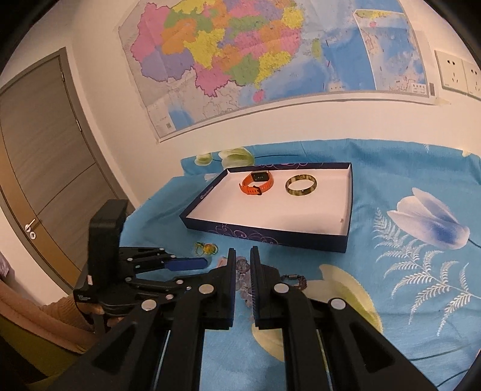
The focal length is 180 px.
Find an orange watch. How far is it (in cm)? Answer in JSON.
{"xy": [266, 177], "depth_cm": 39.1}
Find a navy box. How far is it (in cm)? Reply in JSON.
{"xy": [314, 220], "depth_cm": 26.3}
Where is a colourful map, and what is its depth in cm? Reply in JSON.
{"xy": [203, 60], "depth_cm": 37.7}
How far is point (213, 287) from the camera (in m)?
0.079
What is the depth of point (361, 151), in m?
0.327
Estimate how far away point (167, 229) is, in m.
0.382
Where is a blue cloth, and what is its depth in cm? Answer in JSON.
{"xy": [386, 168], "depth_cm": 30.2}
